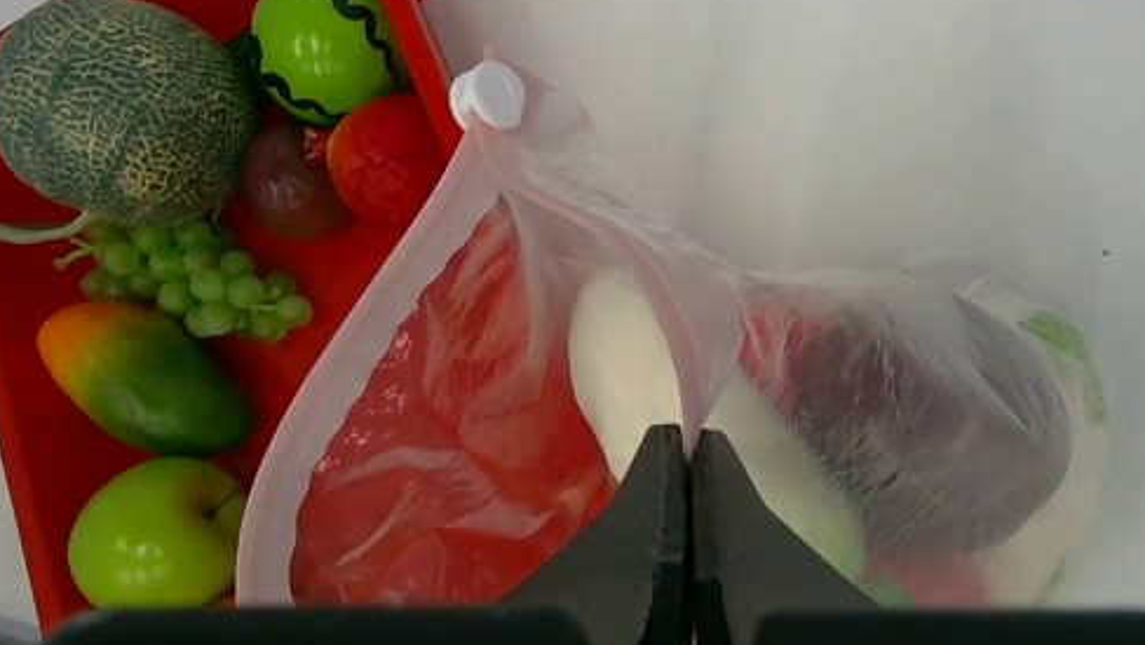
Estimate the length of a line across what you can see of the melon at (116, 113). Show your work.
True span ≈ 10.6 cm
Edge pixels: (80, 210), (156, 8)
Apparent span = √((156 − 80)² + (210 − 8)²) = 216 px
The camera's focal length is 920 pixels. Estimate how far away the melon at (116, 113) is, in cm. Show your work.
Depth = focal length × true span / apparent span = 920 × 10.6 / 216 = 45.1 cm
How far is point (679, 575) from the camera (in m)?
0.091
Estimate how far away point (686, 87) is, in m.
0.481
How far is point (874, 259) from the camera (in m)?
0.439
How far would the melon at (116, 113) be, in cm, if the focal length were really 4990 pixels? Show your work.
Depth = focal length × true span / apparent span = 4990 × 10.6 / 216 = 244.9 cm
